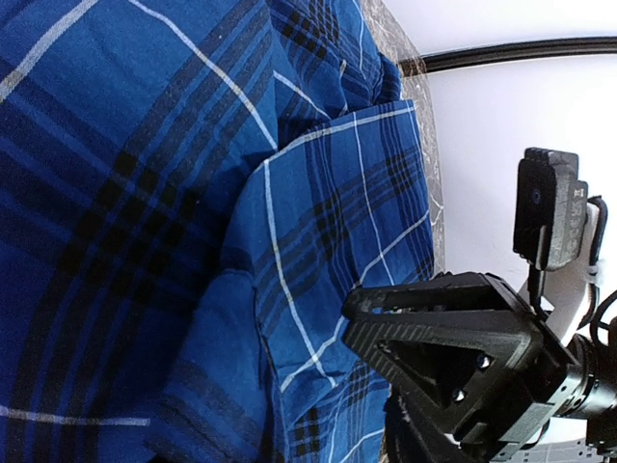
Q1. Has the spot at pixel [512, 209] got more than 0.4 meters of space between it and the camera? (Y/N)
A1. Y.

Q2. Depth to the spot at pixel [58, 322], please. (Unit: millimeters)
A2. 69 millimeters.

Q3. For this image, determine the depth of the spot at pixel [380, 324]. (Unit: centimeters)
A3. 13.3 centimeters.

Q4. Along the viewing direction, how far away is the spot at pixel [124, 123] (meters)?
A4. 0.080 meters.

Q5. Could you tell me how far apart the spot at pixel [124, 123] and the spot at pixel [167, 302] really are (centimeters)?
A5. 5.6 centimeters.

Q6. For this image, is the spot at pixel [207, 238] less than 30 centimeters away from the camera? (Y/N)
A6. Y.

